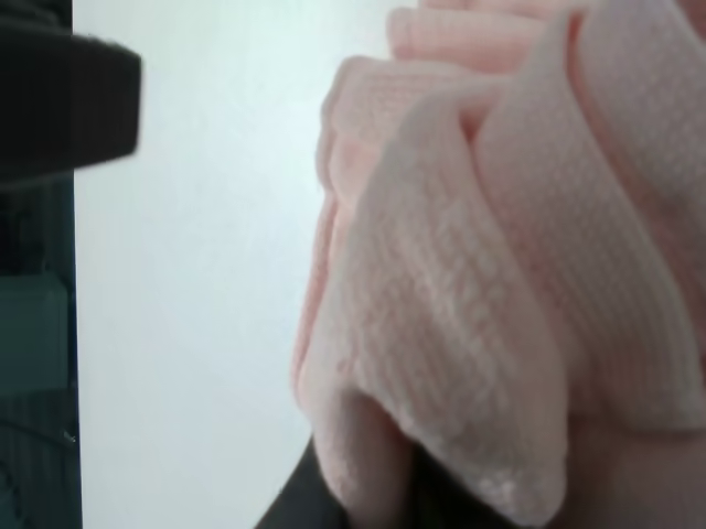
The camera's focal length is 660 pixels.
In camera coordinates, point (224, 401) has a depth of 305 millimetres.
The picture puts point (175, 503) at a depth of 368 millimetres.
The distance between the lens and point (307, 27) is 226 millimetres.
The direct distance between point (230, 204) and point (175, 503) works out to 183 millimetres.
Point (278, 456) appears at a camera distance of 267 millimetres.
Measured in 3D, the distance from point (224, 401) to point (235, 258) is 69 millimetres.
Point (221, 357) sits 304 millimetres from the camera.
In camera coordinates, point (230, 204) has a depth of 282 millimetres.
